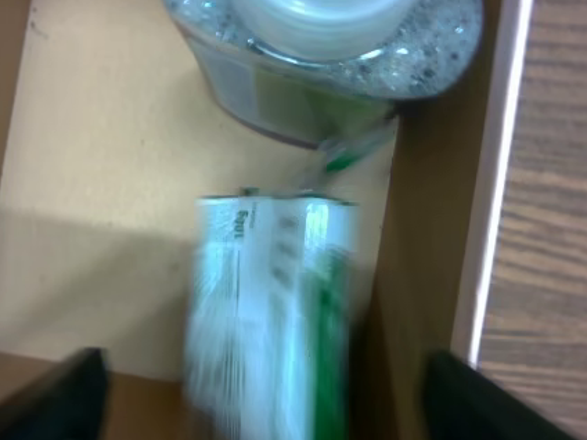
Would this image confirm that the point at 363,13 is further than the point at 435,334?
No

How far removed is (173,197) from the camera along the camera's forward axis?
20.7 centimetres

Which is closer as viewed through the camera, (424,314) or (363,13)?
(363,13)

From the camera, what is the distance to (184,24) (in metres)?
0.113

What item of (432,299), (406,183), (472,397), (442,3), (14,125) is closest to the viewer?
(472,397)

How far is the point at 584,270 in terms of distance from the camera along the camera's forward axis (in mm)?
219

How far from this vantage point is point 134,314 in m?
0.206

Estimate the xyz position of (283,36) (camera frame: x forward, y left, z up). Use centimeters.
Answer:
(9.8, 0.2, 4.0)

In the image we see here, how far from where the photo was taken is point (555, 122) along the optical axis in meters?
0.217

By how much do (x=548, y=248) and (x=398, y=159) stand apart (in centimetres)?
8.4

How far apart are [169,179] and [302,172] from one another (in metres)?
0.062

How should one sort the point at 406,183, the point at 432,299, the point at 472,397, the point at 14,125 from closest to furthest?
the point at 472,397 < the point at 432,299 < the point at 406,183 < the point at 14,125

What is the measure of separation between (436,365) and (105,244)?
0.165m

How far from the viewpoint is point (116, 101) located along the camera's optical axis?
0.673ft

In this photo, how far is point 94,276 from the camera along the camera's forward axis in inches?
8.09

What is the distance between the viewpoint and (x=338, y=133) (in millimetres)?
184

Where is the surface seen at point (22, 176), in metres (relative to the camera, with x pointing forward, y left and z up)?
(0.203, 0.129, 0.021)

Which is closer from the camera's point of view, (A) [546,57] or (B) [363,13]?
(B) [363,13]

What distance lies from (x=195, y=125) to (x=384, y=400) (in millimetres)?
141

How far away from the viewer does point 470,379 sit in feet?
0.259

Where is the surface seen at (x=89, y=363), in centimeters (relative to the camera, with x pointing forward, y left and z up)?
(8.7, 4.1, -2.9)

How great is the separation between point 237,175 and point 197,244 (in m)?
0.037

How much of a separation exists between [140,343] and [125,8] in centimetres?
15.9
